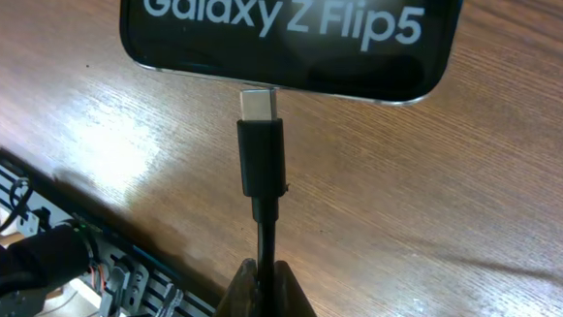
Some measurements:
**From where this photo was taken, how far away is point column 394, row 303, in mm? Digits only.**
284

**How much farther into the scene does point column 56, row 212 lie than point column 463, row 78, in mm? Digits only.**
117

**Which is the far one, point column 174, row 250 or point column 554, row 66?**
point column 174, row 250

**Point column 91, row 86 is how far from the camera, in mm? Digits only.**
348

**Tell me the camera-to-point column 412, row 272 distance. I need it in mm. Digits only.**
275

